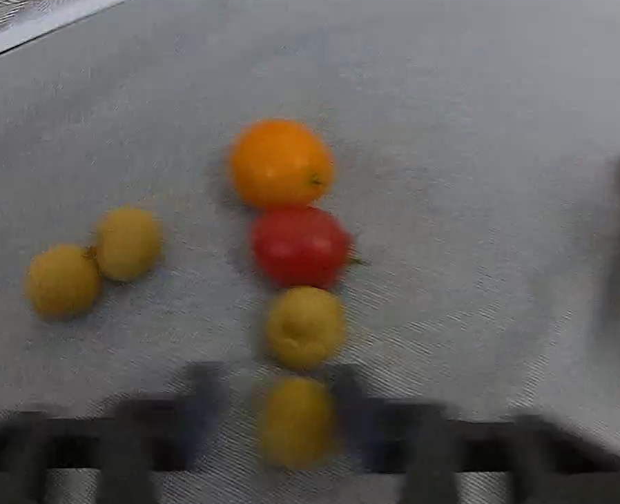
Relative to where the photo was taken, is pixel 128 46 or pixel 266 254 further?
pixel 128 46

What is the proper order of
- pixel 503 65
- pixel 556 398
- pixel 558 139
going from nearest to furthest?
1. pixel 556 398
2. pixel 558 139
3. pixel 503 65

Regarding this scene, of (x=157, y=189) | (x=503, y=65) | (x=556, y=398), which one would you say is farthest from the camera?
(x=503, y=65)

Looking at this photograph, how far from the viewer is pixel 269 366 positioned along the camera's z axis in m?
0.167

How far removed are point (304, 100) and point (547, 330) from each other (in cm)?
14.2

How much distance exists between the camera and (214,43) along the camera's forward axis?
0.773ft

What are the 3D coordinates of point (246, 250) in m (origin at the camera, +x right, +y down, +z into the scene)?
(-0.024, -0.001, 0.188)

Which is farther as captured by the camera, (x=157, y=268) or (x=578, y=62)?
(x=578, y=62)

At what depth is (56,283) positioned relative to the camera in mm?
163

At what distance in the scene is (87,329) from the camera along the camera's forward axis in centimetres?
16.9

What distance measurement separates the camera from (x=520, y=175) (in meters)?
0.213

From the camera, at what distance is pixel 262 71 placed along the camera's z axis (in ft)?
0.755

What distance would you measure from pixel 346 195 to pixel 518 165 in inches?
3.27

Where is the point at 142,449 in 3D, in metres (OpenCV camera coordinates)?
(-0.028, 0.033, 0.079)

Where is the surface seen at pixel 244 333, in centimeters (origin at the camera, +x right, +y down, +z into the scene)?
(-2.2, 2.8, 17.3)

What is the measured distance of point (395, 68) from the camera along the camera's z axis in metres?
0.238

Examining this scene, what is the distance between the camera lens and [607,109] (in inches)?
9.62

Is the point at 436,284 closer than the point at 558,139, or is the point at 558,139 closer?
the point at 436,284

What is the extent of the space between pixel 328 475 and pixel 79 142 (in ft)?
0.552

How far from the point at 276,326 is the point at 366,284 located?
40 mm

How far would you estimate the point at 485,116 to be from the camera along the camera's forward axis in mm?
229

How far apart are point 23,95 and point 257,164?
0.135 metres

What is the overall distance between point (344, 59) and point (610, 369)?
184 millimetres
